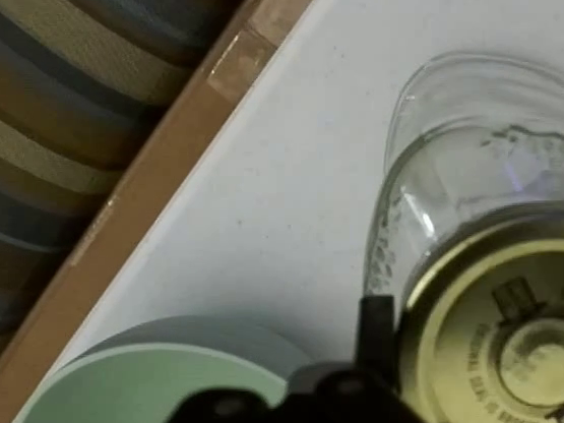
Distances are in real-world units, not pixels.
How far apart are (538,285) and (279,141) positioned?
0.649ft

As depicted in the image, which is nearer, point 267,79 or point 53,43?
point 267,79

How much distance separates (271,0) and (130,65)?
8.7 centimetres

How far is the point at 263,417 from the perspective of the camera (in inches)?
4.53

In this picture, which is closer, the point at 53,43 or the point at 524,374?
the point at 524,374

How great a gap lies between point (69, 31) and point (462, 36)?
19.7 centimetres

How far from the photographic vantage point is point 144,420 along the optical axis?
376 millimetres

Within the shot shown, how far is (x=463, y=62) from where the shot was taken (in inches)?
12.00

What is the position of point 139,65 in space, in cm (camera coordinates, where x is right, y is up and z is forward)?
(-6.9, 7.2, 39.6)

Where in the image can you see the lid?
[547,371]

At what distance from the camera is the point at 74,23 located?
39.0 centimetres

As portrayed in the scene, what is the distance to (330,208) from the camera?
0.338m

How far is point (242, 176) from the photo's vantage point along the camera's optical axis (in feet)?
1.120

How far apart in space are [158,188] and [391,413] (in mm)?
293

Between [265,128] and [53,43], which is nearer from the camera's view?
[265,128]

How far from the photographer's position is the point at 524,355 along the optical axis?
150mm

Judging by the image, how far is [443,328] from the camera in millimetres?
152

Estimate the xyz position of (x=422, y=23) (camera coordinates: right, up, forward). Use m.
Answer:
(0.058, 0.077, 0.305)

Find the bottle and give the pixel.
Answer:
(516, 168)
